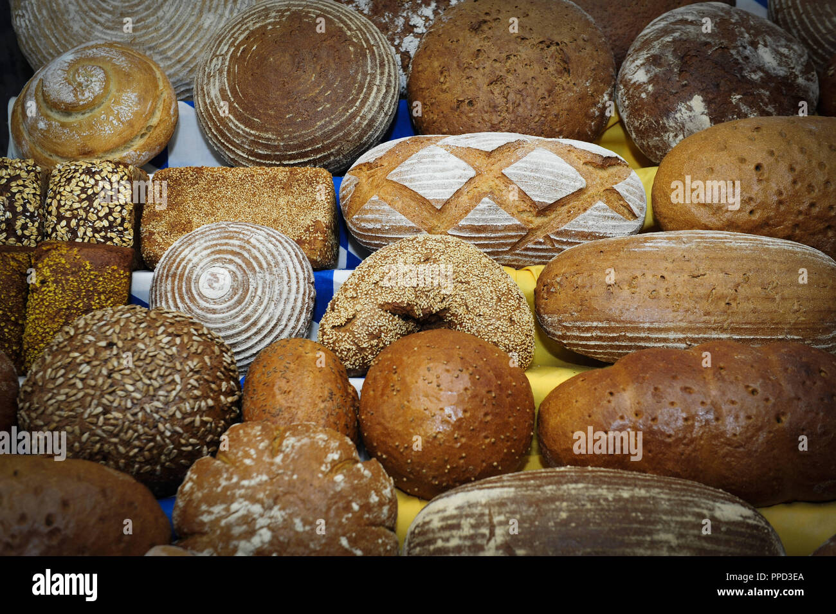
Under 30 centimeters from the camera, the spot at pixel <89, 298>? (Y/N)
N.
The dark crusty bread at pixel <588, 517> from the round bread loaf at pixel <134, 392>, distance (centimeters)? Number only.
40.4
Distance, the spot at pixel <89, 298> to the spot at pixel <692, 364> (centimeters)? Number only.
64.3
Say how far the spot at pixel <260, 509> is from the spot at pixel <732, 365>. I need it in centimeters. Number only.
43.9
Find the depth of the spot at pixel <260, 509>. I need it in centimeters. Number only.
59.0
What's the distance to the dark crusty bread at pixel <588, 517> from the camera position (centimeters)? Number only.
58.4
Find the distance between the round bread loaf at pixel <134, 392> and the camera. I need it in centimeters. Number only.
65.1
